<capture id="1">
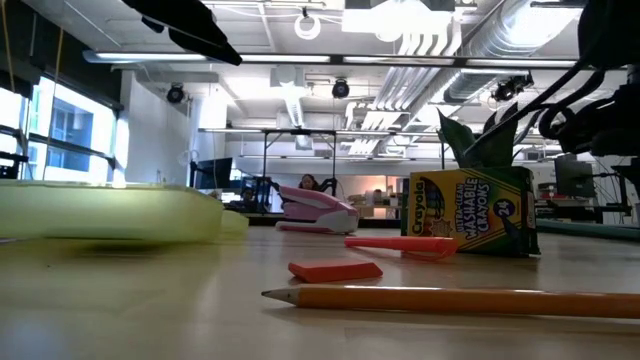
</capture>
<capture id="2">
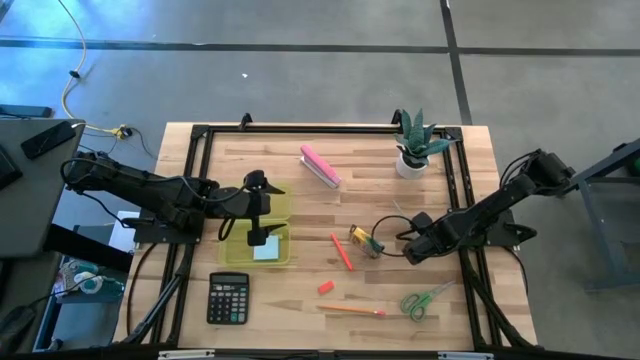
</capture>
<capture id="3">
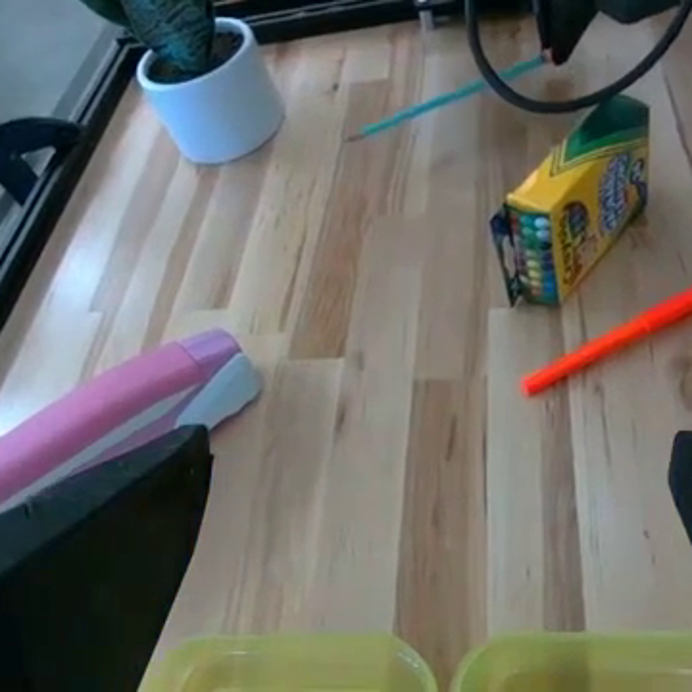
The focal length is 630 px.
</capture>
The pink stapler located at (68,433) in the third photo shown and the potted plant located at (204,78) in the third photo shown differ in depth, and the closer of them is the pink stapler.
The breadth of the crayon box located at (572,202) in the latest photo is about 4.9 inches.
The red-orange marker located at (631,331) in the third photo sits 13.9 inches from the camera.
